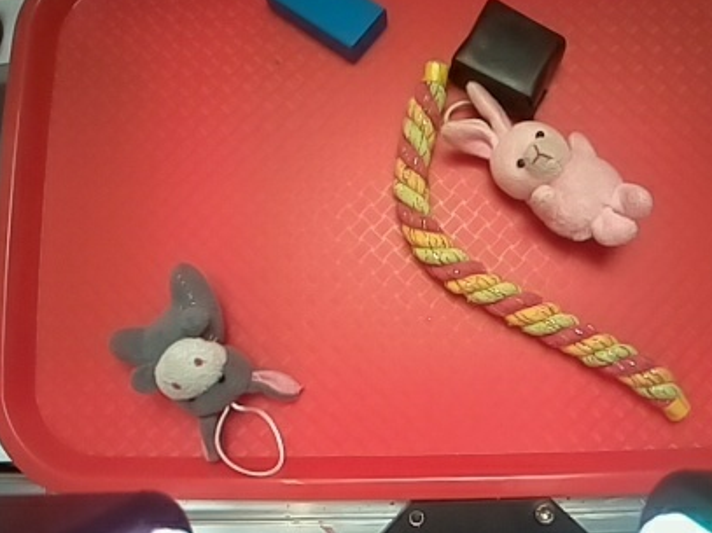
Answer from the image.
what depth is the orange-red tray @ (606,434) at
Answer in cm. Number only. Answer: 27.4
How far from the spot at (655,51) is the orange-red tray @ (606,434)? Answer in cm. Number only. Answer: 20.9
Work out how far the spot at (691,275) is from the spot at (58,165). Answer in cm. Number only. Answer: 34.7
How far into the scene is the spot at (259,497), counting from the camera? Answer in cm. Number only. Answer: 26.9
The spot at (392,58) — depth? Answer in cm. Number only. Answer: 32.2
How far does the spot at (58,165) lie from the point of view of this shot? Answer in cm. Number only. Answer: 33.0
What's the distance from my viewpoint to the spot at (691,275)? Answer in cm. Number only. Answer: 28.5
